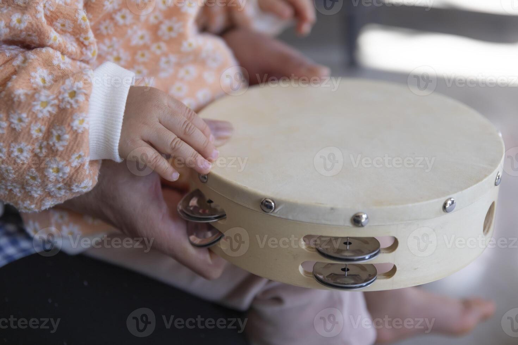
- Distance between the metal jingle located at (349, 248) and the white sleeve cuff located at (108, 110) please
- 18.7 centimetres.
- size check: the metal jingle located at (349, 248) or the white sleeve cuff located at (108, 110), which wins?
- The white sleeve cuff.
